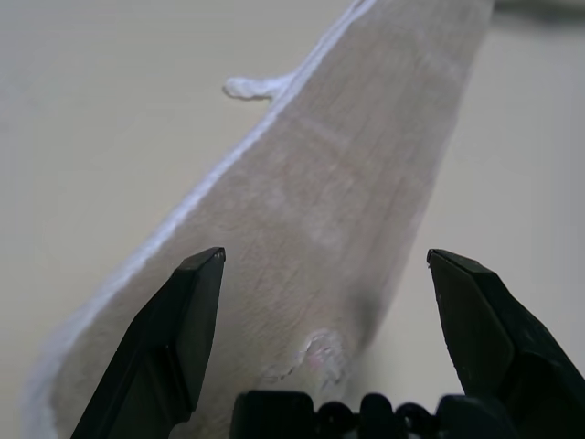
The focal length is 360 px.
Input: What's the distance to point 565,181 from the camera position? Roughly is fine. Tell me briefly.
Output: Depth: 257 millimetres.
Input: For point 271,155 and point 551,21, which is farther from the camera? Answer in a sentence.
Output: That would be point 551,21.
Input: How far is point 551,21 from point 565,181? Roughly is fine. Answer in a sentence.
Output: That's roughly 247 millimetres.
Input: What is the distance between the camera and point 29,85? Roughly is fine. Answer in a sentence.
Output: Its depth is about 251 millimetres.
Input: i need the depth for point 263,197
Roughly is fine. Tell me briefly.
Output: Roughly 212 millimetres from the viewpoint.
Input: Depth to point 189,187, please. Roughly is fine. Tell me briefly.
Output: Close to 216 millimetres.
Input: distance camera point 415,78
Roughly is fine. Tell me briefly.
Output: Approximately 299 millimetres.
